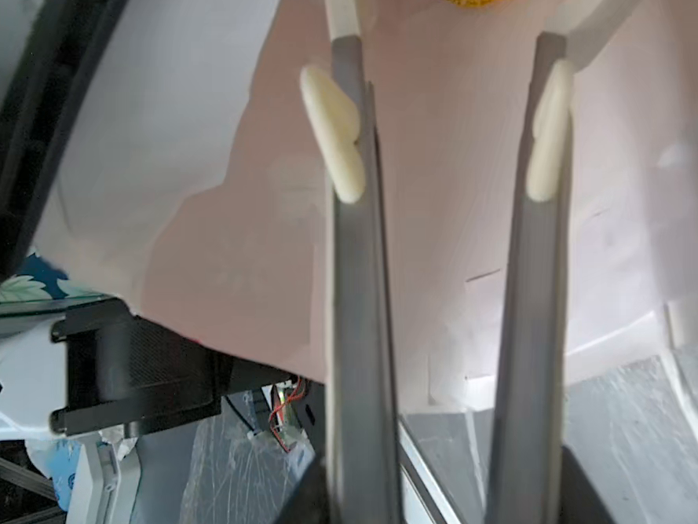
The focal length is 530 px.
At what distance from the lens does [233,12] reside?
0.297 ft

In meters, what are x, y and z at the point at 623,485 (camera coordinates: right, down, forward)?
(0.121, 0.091, 0.231)

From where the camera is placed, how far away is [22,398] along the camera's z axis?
0.35 meters

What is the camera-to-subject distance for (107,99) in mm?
101

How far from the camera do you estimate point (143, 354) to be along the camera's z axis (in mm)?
348

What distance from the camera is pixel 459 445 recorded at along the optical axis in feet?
1.03

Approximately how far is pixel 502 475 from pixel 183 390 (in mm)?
301

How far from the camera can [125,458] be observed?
0.79 m

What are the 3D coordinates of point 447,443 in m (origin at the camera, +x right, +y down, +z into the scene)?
(0.061, 0.097, 0.322)

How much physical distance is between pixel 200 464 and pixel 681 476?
50.4 cm

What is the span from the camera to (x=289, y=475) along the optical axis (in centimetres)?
46.7

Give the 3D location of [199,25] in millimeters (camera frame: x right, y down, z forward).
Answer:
(-25, -39, 92)

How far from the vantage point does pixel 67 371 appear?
350mm

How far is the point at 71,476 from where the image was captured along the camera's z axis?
84.4cm
